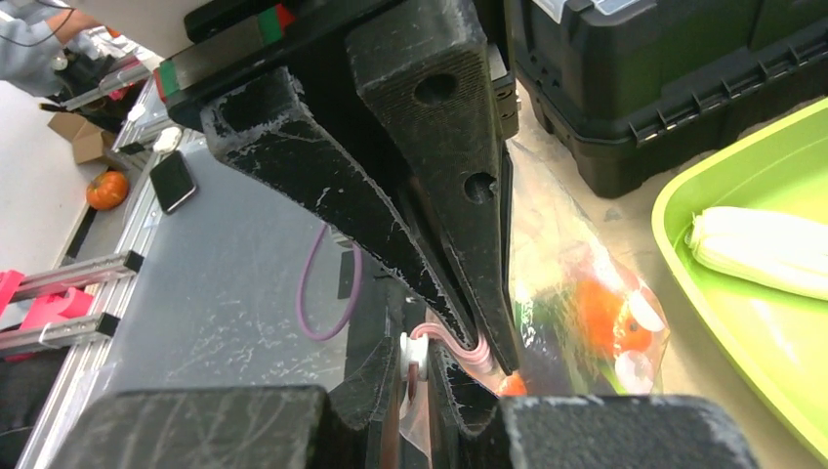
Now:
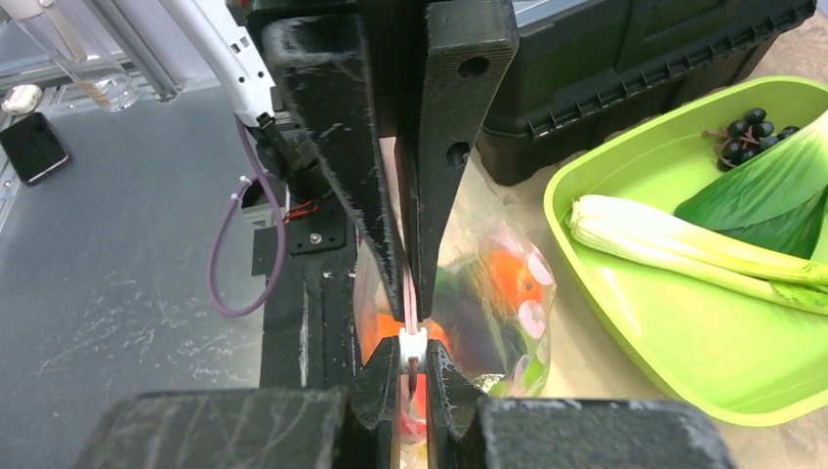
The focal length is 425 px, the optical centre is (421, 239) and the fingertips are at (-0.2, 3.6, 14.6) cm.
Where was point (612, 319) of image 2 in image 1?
[742, 365]
